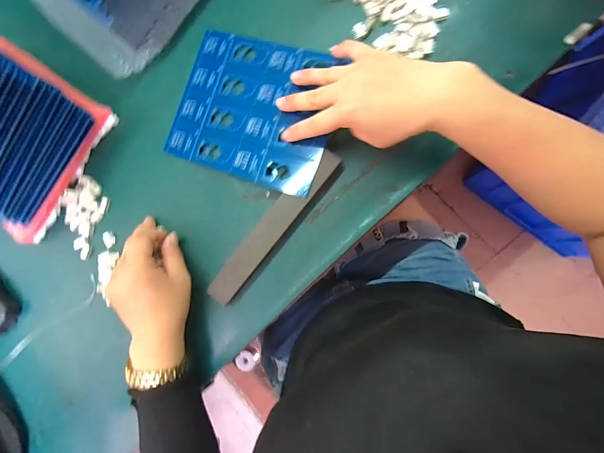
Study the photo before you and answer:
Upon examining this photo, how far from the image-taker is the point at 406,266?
449 millimetres

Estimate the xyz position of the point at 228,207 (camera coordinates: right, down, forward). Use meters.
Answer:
(-0.088, -0.023, 0.365)

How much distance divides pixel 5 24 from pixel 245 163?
1.353ft

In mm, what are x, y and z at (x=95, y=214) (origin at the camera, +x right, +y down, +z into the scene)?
(-262, -15, 387)

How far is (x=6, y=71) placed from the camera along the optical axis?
28.2cm

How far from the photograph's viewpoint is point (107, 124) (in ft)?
1.28

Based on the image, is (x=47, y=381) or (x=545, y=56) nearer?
(x=545, y=56)

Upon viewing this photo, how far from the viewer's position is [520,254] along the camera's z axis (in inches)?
41.85

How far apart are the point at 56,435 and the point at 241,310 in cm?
29.7

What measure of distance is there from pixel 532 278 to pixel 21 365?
1279 millimetres

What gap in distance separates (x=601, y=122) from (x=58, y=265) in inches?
37.83

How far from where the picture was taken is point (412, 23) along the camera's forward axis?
332mm

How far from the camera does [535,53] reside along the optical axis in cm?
32.5

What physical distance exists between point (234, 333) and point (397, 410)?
0.21m

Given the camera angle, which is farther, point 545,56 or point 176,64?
point 176,64

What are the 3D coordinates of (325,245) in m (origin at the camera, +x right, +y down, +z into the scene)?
(0.026, 0.021, 0.338)

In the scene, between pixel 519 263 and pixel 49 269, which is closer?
pixel 49 269

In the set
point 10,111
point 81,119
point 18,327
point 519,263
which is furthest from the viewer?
point 519,263

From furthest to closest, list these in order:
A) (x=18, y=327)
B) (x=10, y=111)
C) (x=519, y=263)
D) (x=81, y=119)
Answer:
(x=519, y=263), (x=18, y=327), (x=81, y=119), (x=10, y=111)

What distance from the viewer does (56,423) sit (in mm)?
388

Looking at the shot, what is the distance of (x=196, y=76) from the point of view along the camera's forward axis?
0.38 meters

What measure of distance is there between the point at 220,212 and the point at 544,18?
0.41 m

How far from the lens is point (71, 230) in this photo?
0.39 meters
